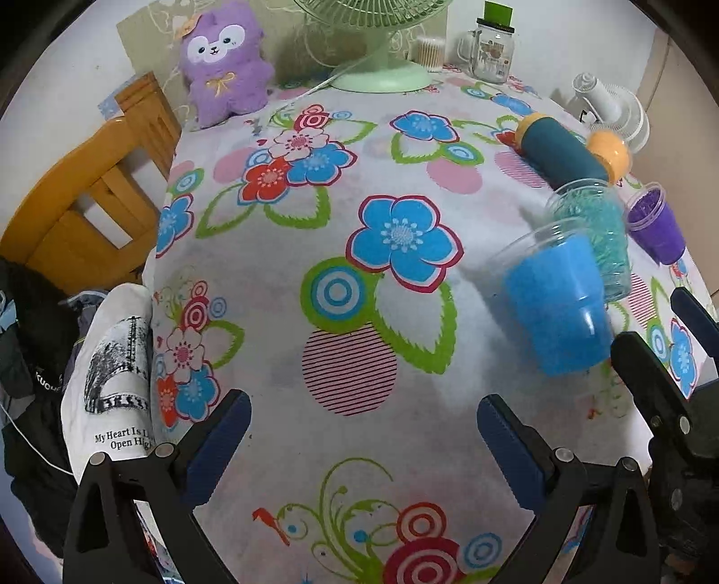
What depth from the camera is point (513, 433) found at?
77 millimetres

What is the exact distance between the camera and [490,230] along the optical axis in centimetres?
20.2

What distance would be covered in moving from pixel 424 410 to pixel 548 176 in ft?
0.911

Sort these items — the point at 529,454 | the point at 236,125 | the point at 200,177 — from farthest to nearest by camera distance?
the point at 236,125 > the point at 200,177 > the point at 529,454

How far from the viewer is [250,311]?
0.604 ft

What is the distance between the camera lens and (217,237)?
21.5 centimetres

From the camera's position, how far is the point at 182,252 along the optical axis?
21.2cm

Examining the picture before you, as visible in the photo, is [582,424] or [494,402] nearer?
[494,402]

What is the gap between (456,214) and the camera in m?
0.209

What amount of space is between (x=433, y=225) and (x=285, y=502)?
0.222 metres

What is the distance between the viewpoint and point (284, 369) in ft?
0.549

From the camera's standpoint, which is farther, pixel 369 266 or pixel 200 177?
pixel 200 177

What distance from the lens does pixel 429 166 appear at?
235 mm

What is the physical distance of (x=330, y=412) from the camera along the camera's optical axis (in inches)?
6.14

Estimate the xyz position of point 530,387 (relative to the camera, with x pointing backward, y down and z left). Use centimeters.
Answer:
(-15.3, 4.9, -11.1)

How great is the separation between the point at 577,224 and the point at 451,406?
159mm

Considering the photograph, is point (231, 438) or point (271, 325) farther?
point (271, 325)

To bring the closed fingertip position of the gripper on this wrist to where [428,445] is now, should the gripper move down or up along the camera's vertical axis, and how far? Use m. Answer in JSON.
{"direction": "down", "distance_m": 0.043}

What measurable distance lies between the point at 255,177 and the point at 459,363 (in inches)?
10.03

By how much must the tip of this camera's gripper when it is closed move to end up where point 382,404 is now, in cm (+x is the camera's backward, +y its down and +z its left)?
(-2.6, 2.0, -1.2)

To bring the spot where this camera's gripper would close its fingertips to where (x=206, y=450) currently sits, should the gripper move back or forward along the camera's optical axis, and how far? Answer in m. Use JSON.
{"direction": "back", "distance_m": 0.061}

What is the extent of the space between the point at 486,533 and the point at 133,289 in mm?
601

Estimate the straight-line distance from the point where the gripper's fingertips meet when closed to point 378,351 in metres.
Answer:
0.042

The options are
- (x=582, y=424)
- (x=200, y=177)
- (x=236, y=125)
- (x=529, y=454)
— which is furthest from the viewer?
(x=236, y=125)

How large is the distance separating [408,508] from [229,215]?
27.1cm

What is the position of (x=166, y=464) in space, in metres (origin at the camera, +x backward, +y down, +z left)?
(-0.057, 0.045, 0.057)

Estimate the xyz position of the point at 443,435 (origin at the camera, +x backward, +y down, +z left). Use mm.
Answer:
(-147, 73, -48)
